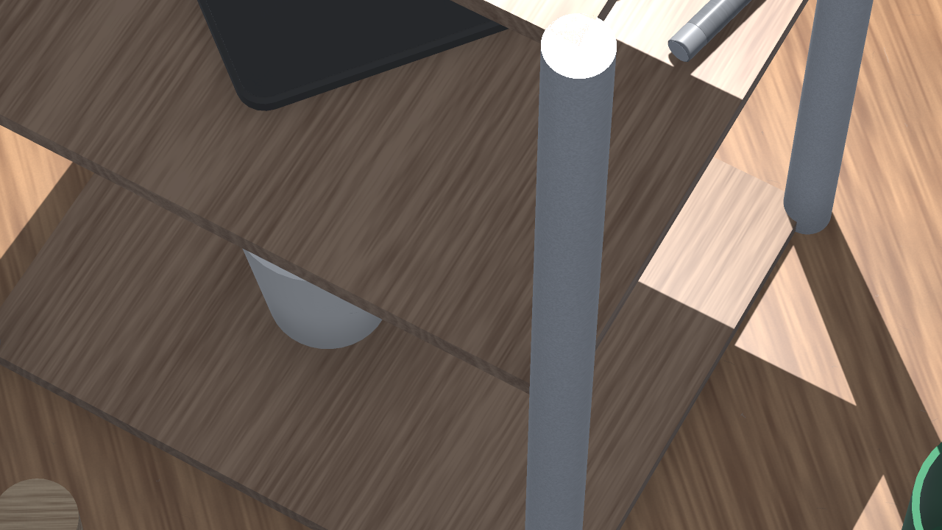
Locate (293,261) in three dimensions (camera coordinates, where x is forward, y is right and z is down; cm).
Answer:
(120.7, -6.2, -0.1)

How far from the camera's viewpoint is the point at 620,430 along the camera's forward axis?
4.714ft

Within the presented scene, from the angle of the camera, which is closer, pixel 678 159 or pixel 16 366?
pixel 678 159

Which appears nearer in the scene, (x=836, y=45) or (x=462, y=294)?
(x=462, y=294)

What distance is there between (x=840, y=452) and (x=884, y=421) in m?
0.024

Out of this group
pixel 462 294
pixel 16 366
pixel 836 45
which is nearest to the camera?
pixel 462 294

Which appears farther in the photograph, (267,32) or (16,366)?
(16,366)

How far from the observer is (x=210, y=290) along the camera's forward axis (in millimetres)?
1467

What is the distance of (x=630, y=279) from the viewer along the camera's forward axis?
1204 millimetres

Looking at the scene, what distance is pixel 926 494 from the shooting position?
137.1cm

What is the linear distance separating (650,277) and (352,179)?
0.908 feet

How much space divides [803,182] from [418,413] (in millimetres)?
189

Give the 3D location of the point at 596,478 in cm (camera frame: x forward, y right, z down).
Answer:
(142.7, 5.2, 8.8)

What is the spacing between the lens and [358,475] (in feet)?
4.684

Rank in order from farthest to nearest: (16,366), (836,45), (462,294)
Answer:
(16,366)
(836,45)
(462,294)

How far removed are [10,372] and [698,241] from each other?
29.8cm

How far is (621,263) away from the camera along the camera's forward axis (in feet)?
3.958

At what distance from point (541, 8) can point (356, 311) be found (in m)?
0.454

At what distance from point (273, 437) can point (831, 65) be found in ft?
0.920

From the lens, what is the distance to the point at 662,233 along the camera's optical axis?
1215mm

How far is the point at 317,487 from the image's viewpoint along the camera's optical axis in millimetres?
1425

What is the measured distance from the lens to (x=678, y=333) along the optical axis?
145.7 centimetres

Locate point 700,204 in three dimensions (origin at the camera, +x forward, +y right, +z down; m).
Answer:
(1.485, 0.099, -0.026)
